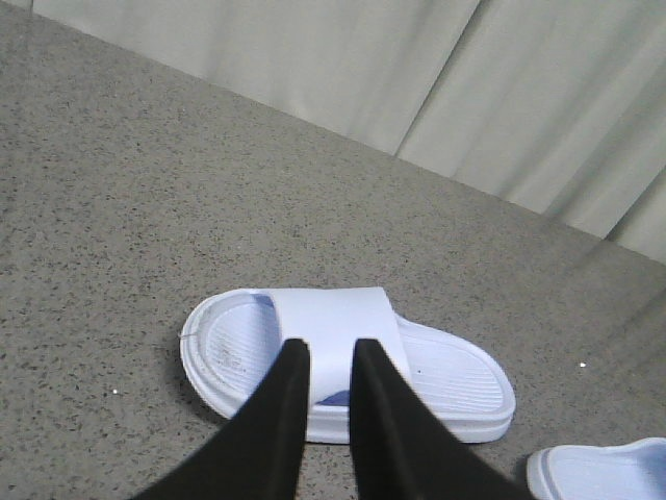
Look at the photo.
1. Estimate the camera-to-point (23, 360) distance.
25.8 cm
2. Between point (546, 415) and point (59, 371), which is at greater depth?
point (546, 415)
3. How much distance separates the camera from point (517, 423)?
39.3 cm
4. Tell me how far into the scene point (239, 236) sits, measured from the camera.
40.7 cm
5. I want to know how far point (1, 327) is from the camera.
26.5 cm
